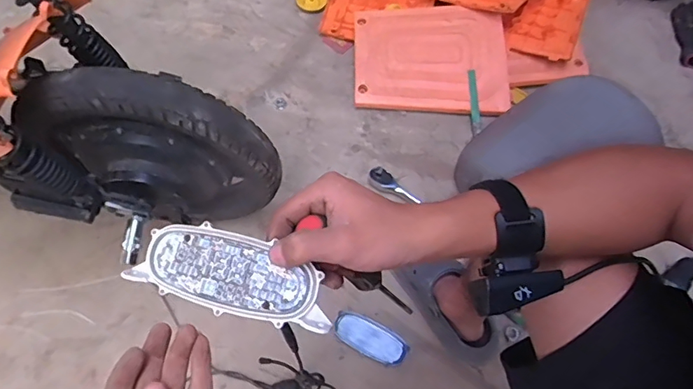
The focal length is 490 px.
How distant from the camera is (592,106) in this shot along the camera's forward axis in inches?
37.45

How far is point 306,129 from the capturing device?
1032mm

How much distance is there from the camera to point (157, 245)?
353mm

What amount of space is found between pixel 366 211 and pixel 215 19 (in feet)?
3.27

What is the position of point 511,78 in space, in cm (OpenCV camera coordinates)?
(36.4, -25.8, 108.2)

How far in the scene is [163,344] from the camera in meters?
0.34

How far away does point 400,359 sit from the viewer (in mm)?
813

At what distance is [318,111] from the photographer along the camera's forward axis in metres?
1.05

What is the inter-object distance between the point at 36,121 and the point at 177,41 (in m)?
0.52

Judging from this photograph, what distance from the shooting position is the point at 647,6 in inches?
50.61

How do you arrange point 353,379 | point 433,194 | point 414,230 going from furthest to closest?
1. point 433,194
2. point 353,379
3. point 414,230

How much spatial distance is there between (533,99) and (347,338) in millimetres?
575

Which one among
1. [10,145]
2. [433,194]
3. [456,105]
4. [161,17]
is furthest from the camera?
[161,17]

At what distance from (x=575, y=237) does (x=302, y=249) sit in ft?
0.72

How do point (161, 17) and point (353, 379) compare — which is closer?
point (353, 379)

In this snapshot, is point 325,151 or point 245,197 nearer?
point 245,197

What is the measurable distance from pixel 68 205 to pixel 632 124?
0.98 meters

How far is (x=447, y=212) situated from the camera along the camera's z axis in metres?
0.35

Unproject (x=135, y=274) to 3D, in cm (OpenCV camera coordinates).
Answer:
(-15.4, 5.8, 35.7)

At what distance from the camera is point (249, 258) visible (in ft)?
1.11

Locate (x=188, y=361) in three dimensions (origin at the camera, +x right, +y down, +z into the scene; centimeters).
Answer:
(-10.9, 11.6, 33.9)

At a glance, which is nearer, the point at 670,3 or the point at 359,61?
the point at 359,61
